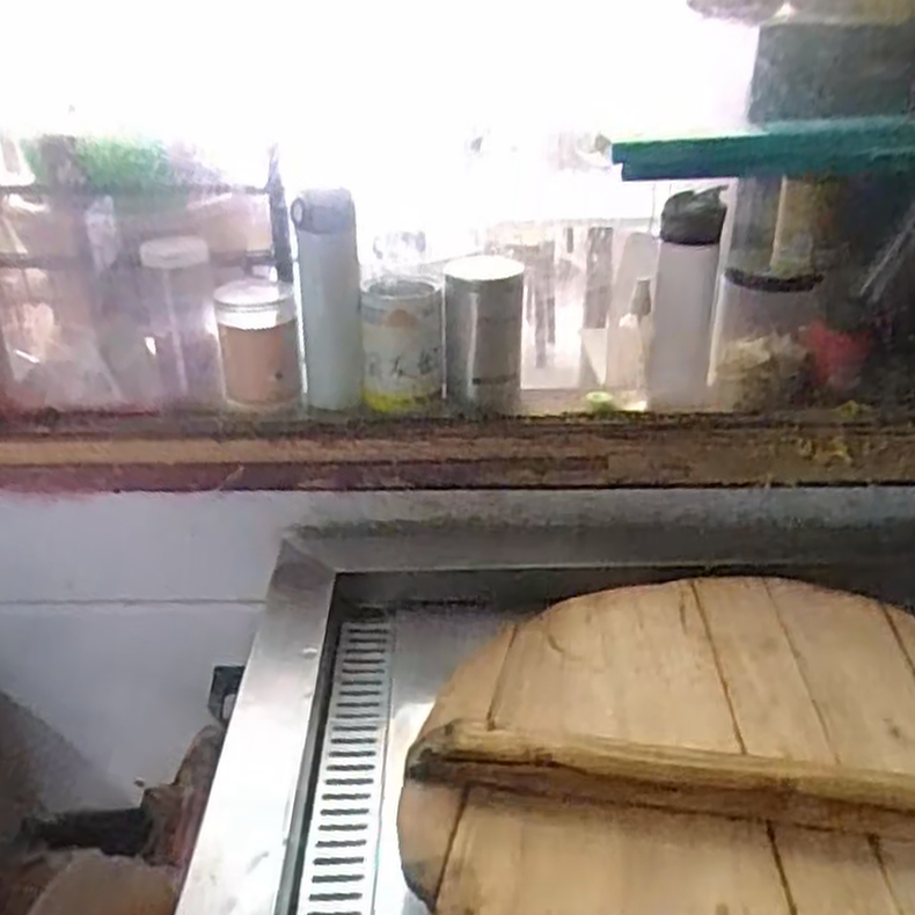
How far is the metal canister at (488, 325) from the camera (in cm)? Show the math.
Opposite edges: (483, 254), (483, 412)
Physical span ≈ 16.7 cm
Span in the image = 412 − 254 = 158 px
Focal length ≈ 920 px
Depth = focal length × physical span ÷ span in the image = 920 × 16.7 ÷ 158 = 97.2 cm
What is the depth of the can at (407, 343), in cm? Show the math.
Opposite edges: (401, 274), (404, 412)
Physical span ≈ 14.7 cm
Span in the image = √((404 − 401)² + (412 − 274)²) = 138 px
Depth = focal length × physical span ÷ span in the image = 920 × 14.7 ÷ 138 = 98.0 cm
